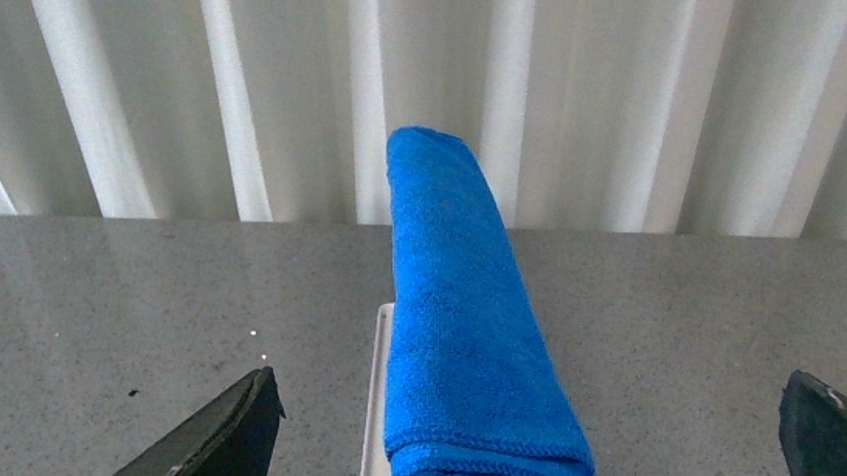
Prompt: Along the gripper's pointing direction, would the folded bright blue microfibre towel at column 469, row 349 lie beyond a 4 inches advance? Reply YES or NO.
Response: YES.

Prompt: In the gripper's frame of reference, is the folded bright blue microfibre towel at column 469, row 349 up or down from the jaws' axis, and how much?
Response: Down: 5.0 inches.

